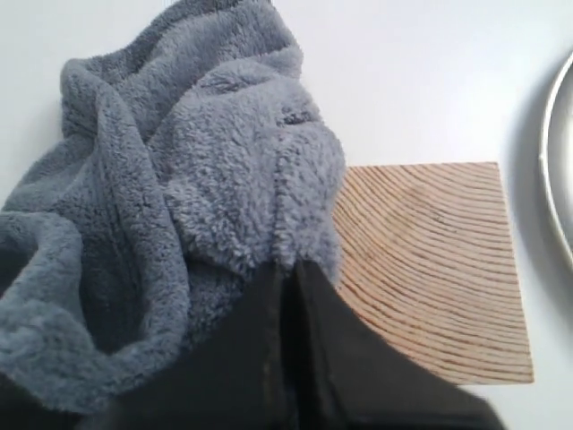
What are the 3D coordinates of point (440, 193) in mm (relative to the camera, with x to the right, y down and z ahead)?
(58, -1, 164)

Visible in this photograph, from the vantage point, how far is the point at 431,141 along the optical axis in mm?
259

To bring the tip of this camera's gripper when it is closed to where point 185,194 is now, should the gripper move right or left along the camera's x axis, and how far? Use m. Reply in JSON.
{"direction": "left", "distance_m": 0.032}

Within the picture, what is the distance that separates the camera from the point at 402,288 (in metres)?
0.154

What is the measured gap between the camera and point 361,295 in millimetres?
154

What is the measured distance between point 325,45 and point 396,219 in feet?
0.535

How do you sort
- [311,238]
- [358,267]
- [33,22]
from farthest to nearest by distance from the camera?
[33,22] > [358,267] > [311,238]

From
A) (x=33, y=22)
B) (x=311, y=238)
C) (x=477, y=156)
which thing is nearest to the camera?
(x=311, y=238)

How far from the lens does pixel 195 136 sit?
14.1 centimetres

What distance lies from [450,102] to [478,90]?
1.9cm

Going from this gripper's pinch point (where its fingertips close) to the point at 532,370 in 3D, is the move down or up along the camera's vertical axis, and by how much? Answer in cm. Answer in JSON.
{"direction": "down", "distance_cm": 2.5}

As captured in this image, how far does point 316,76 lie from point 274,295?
0.208 meters

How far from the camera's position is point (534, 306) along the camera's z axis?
0.227 metres

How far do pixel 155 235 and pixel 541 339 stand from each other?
0.652 feet

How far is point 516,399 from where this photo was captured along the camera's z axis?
0.703ft

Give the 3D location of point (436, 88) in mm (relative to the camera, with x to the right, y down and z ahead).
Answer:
(93, -65, 271)

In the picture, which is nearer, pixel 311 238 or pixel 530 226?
pixel 311 238

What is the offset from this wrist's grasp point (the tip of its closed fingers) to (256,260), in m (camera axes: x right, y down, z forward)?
(-0.009, -0.014, 0.001)

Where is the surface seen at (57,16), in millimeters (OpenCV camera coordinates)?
(-156, -122, 306)

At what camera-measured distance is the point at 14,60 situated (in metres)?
0.297

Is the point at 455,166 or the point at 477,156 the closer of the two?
the point at 455,166

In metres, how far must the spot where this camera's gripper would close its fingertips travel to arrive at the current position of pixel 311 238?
0.021

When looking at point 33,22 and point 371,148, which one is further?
point 33,22

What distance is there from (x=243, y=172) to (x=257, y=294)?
0.046 m

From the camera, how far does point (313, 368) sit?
0.068 metres

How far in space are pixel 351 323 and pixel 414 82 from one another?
222mm

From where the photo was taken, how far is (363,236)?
161mm
